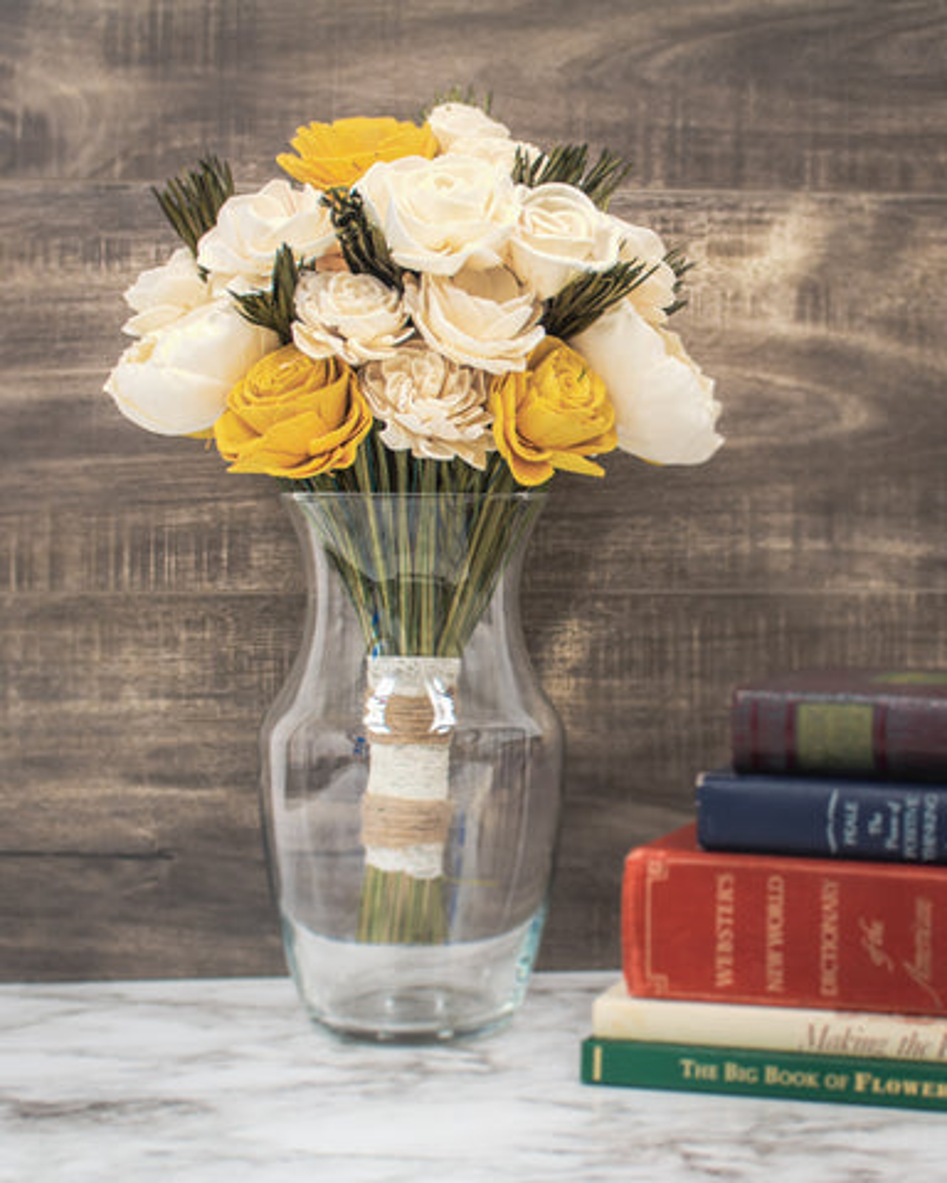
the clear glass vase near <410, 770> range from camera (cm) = 91.2
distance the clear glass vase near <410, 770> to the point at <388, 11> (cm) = 40.8
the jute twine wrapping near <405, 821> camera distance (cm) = 91.2
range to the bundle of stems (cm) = 91.5
